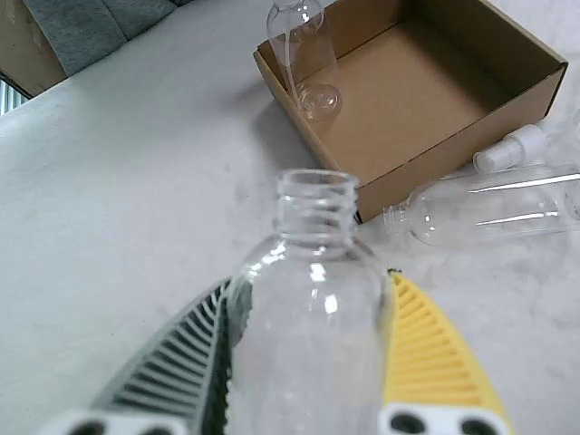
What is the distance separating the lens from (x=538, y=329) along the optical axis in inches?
9.09

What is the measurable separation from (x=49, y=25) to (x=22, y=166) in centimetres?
15.9

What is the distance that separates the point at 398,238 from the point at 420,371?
19.7 centimetres

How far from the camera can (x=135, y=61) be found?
1.557 feet

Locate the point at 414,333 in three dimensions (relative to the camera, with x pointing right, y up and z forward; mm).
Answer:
(29, -27, 98)

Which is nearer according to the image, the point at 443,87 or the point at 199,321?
the point at 199,321

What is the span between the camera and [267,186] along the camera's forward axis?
1.098ft

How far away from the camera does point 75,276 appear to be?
0.364 m

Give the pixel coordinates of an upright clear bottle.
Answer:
(313,334)

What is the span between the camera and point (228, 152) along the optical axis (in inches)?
14.47

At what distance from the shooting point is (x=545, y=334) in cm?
22.9

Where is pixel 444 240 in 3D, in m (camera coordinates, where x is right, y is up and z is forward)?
(0.099, -0.014, 0.268)

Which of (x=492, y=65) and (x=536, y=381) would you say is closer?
(x=536, y=381)

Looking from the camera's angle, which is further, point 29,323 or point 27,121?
point 27,121

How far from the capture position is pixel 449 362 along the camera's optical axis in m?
0.088

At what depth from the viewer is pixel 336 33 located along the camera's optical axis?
13.92 inches

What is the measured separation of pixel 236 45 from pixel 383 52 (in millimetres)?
156

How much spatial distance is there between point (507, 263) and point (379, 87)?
0.181m
